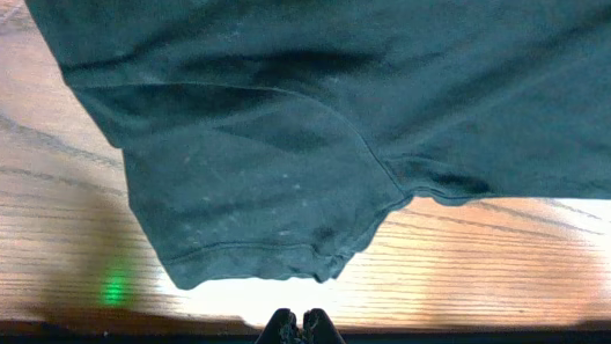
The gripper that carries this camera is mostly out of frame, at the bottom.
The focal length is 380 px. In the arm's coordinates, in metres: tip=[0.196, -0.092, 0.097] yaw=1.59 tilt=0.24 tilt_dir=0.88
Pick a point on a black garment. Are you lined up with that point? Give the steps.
Black garment: at (297, 105)
Spot straight below the gripper: (260, 134)
Gap right in the picture: about 0.018 m
Gap up in the picture: about 0.014 m
Picture right, in the arm's axes = (cos(yaw), sin(yaw)) = (cos(1.59), sin(1.59)) = (-0.019, 1.000)
Picture up, in the arm's axes = (-sin(yaw), cos(yaw)) = (-1.000, -0.019)
Move = gap right * picture right + gap up * picture up = 0.018 * (-0.019, 1.000) + 0.014 * (-1.000, -0.019) = (-0.014, 0.018) m
New position = tip + move = (0.196, -0.092) + (-0.014, 0.018) = (0.182, -0.074) m
Length of the move = sqrt((-0.014)^2 + 0.018^2) = 0.023 m
Lined up (within 0.02 m)? 0.023 >= 0.02, so no
